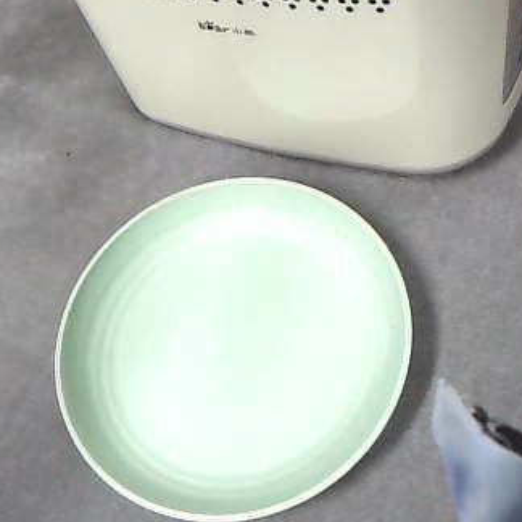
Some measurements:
Question: The toaster: how do the jaws need to move on all three axes to get there?
Answer: Right by 7.3 cm, up by 5.8 cm, forward by 23.0 cm

Question: Are you pointing at the plate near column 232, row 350 closely enough that the miss is under 5 cm? Yes or no?
Answer: No

Question: if the hand moves 40 cm straight ahead, does it still fall short of the plate
Yes or no?
Answer: No

